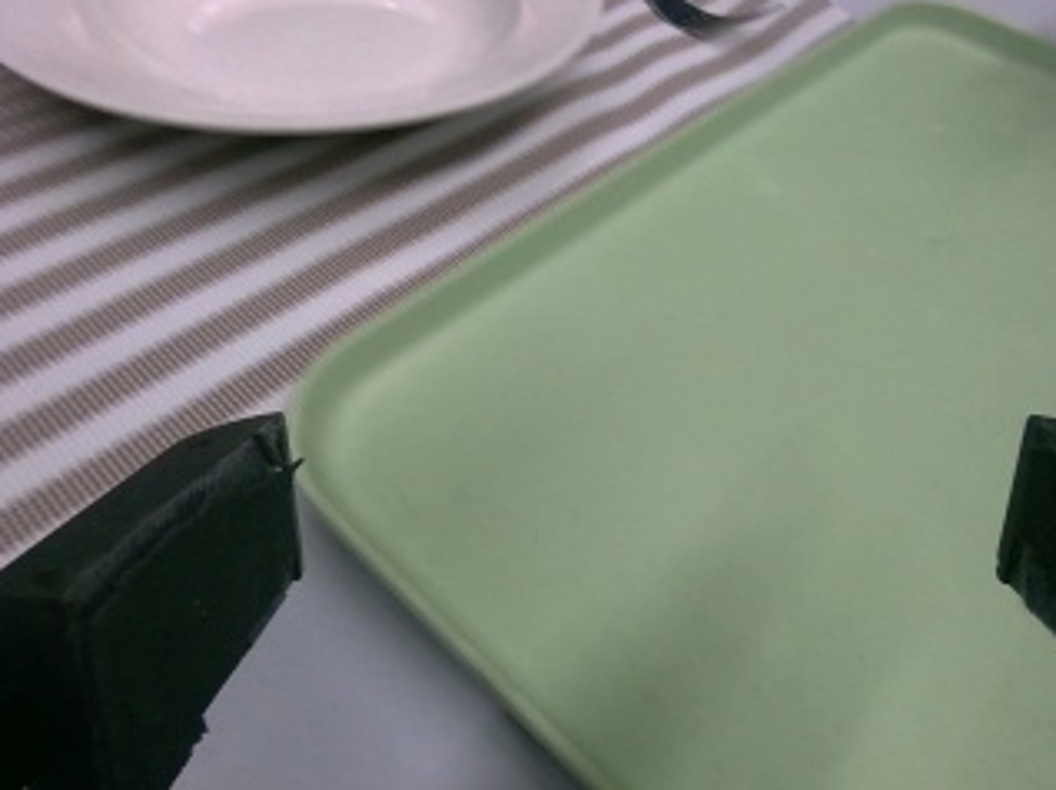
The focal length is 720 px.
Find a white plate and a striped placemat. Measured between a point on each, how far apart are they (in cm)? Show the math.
White plate: at (204, 61), depth ≈ 26.2 cm
Striped placemat: at (131, 267), depth ≈ 20.6 cm
Difference across the image ≈ 8.6 cm
Depth difference = 26.2 - 20.6 = 5.6 cm
Distance = √(difference across the image² + depth difference²) = √(8.6² + 5.6²) = 10.3 cm
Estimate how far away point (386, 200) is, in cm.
23.6
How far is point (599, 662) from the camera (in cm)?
15.0
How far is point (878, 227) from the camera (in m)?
0.253
